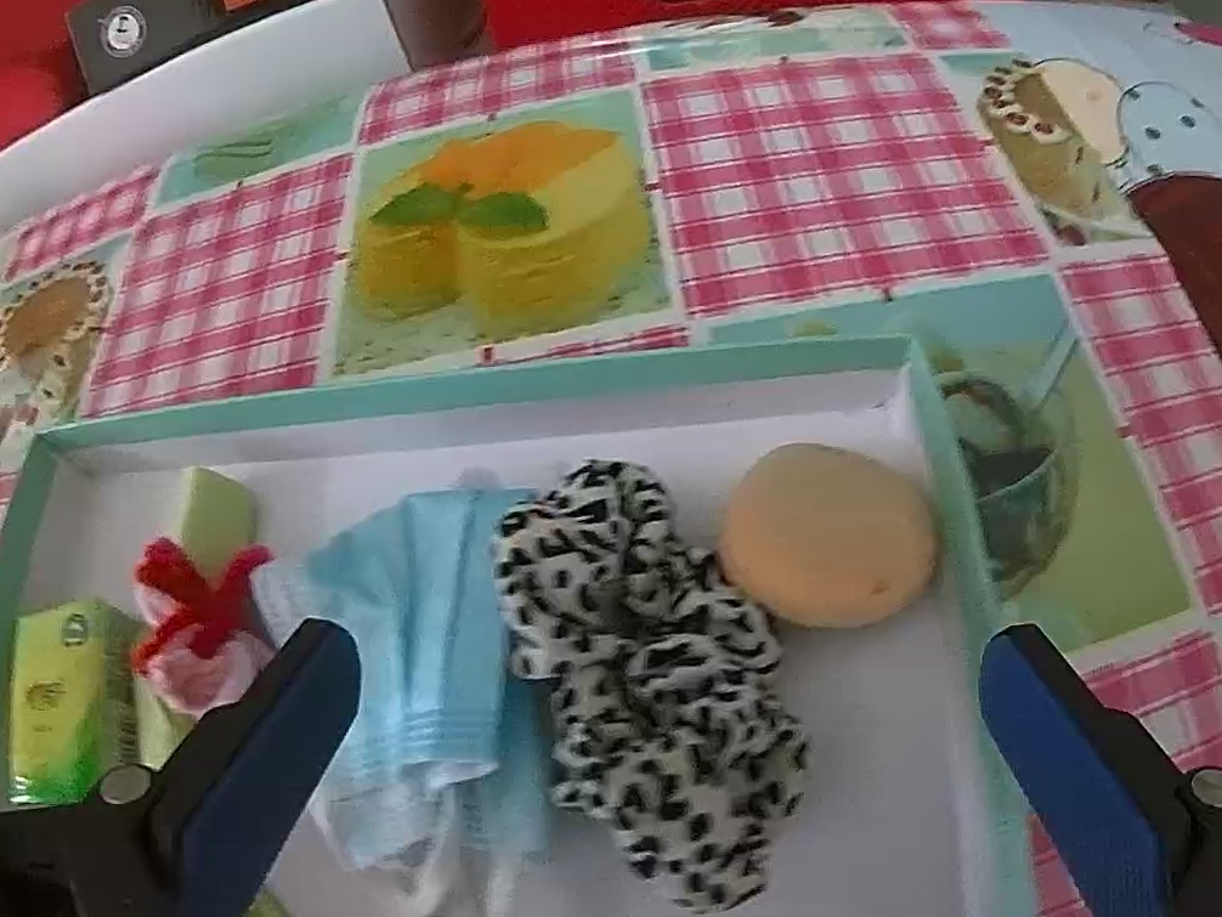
### Which way does the tan bun-shaped soft ball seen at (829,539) need to move, left or right, to be horizontally centred in the photo?
Left

### To move the tan bun-shaped soft ball seen at (829,539) onto the spot where the leopard-print scrunchie seen at (680,748) is, which way and how far in camera left/right, up/down and forward/back?
1.3in to the left; 1.2in down; 1.5in back

### Is the tan bun-shaped soft ball less than 4.5in wide from edge to edge? (yes/no)
Yes

